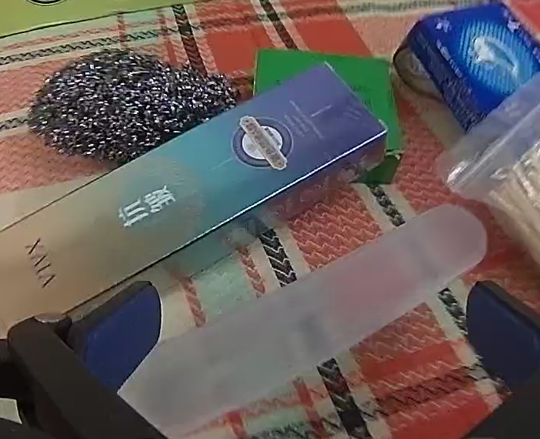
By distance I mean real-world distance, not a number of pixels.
Tell me the distance between point (238, 400) and point (470, 51). Answer: 17.0 centimetres.
How far are point (351, 165) and point (404, 111) from each other? Answer: 8.1 centimetres.
What depth would a depth sensor at the camera report for point (238, 400)? Answer: 17.1 centimetres.
Quick one: point (353, 425) or point (351, 165), which is farther out from the camera? Answer: Point (351, 165).
